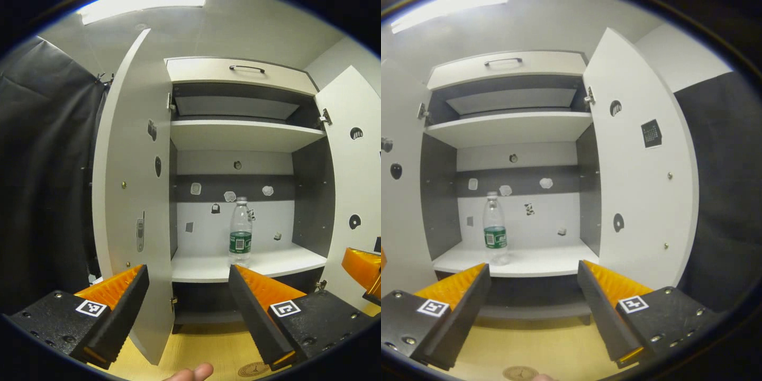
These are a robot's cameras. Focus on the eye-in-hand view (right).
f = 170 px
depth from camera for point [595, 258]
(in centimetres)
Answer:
It's about 47.5 centimetres away.
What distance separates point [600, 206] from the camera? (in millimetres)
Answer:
It's roughly 511 millimetres from the lens.
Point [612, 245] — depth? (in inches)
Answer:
14.9 inches from the camera.
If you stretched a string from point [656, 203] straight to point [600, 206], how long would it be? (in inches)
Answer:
approx 10.8 inches
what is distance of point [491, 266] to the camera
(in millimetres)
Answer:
385 millimetres from the camera.
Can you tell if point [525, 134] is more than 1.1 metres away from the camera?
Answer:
no
